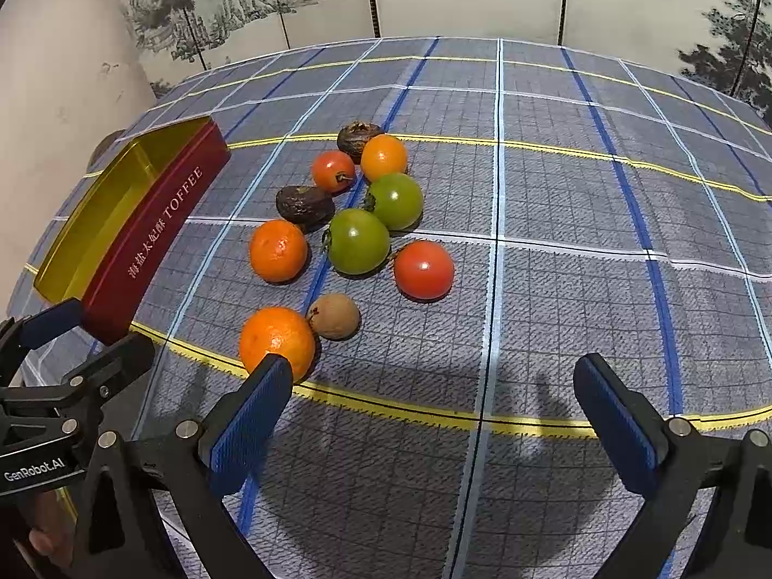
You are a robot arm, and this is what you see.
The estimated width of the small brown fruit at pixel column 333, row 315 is 2.5 cm.
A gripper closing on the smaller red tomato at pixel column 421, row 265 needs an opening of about 3.1 cm.
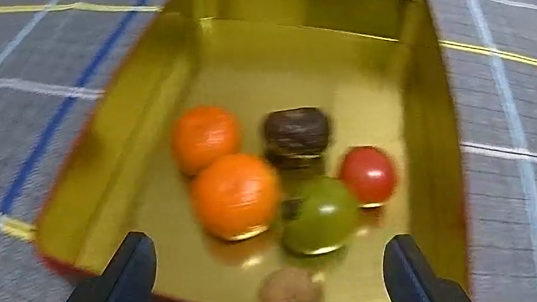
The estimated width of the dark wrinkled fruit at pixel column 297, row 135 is 3.5 cm.
